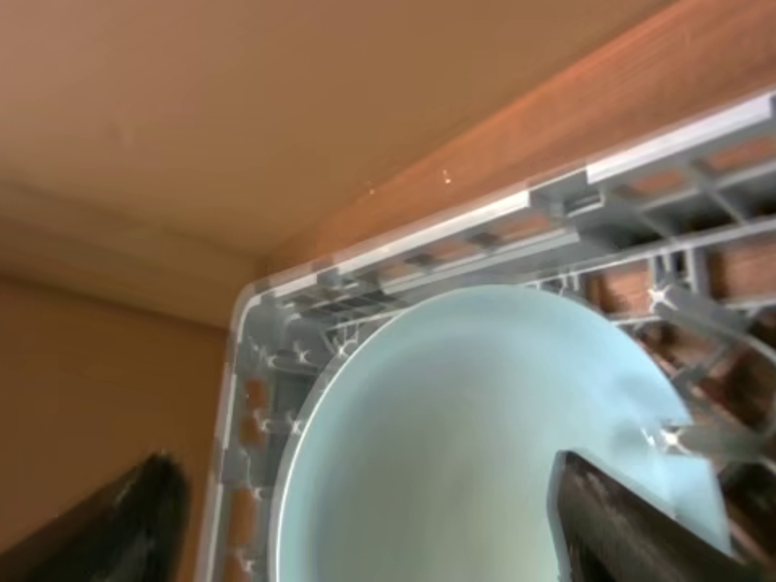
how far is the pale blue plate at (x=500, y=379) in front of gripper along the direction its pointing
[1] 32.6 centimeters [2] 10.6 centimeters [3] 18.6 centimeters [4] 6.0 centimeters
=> [2] 10.6 centimeters
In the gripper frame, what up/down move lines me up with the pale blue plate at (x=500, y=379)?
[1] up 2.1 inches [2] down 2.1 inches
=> [2] down 2.1 inches
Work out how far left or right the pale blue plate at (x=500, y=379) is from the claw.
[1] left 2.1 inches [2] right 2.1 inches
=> [2] right 2.1 inches
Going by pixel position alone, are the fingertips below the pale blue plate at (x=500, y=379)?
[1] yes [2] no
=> [1] yes
